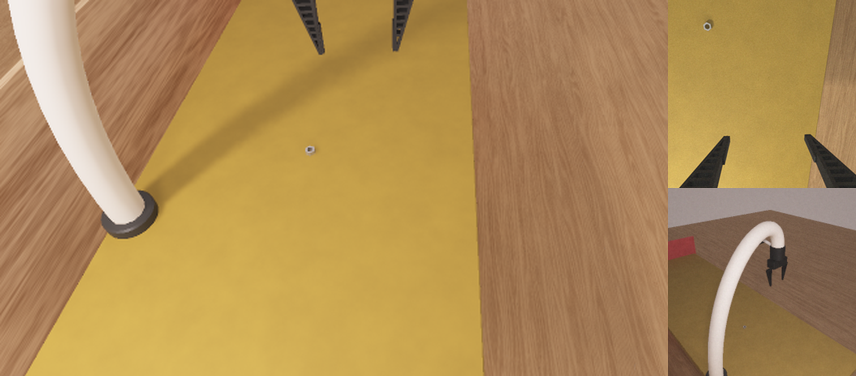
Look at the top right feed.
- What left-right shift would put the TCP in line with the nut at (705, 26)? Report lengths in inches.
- 4.9 inches to the left
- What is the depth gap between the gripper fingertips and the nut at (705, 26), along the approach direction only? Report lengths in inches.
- roughly 10.9 inches
